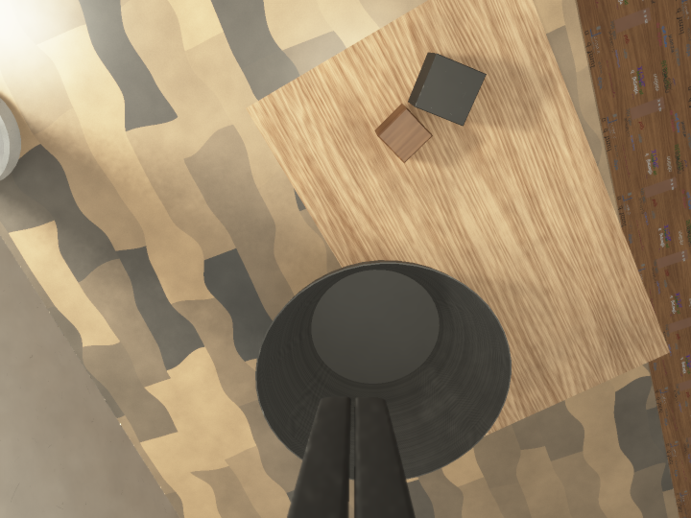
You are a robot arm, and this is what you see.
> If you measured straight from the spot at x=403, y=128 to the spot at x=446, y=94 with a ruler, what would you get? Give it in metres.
0.04
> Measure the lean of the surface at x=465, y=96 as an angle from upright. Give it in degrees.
90
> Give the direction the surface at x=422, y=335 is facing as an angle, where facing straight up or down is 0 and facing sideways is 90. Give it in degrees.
0
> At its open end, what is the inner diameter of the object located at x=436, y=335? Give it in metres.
0.20
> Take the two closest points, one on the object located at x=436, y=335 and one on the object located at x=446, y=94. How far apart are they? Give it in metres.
0.11
